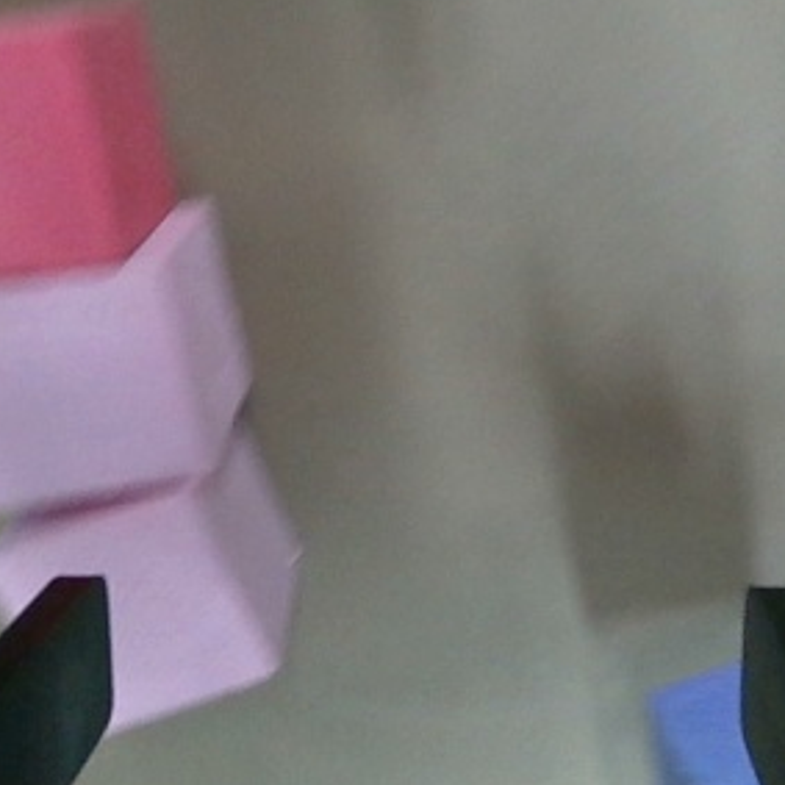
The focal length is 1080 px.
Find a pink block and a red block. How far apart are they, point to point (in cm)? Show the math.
Pink block: at (95, 381), depth ≈ 26.8 cm
Red block: at (4, 140), depth ≈ 25.0 cm
Difference in the image plane ≈ 6.1 cm
Depth difference = 26.8 - 25.0 = 1.8 cm
Straight-line distance = √(difference in the image plane² + depth difference²) = √(6.1² + 1.8²) = 6.4 cm
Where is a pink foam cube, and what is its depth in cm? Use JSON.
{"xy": [195, 561], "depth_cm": 28.4}
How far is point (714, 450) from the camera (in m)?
0.352
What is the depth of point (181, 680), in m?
0.294
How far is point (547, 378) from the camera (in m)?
0.340
